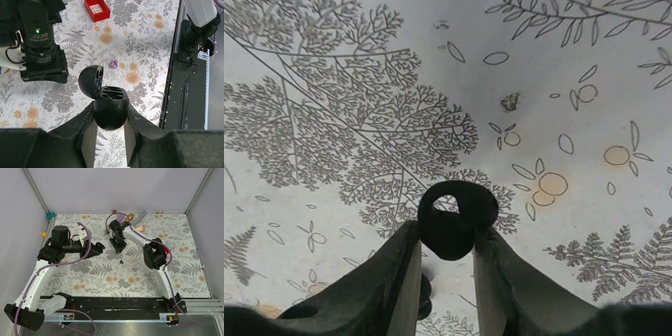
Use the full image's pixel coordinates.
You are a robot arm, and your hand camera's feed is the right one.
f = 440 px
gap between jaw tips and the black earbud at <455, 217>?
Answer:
Approximately 0.2 inches.
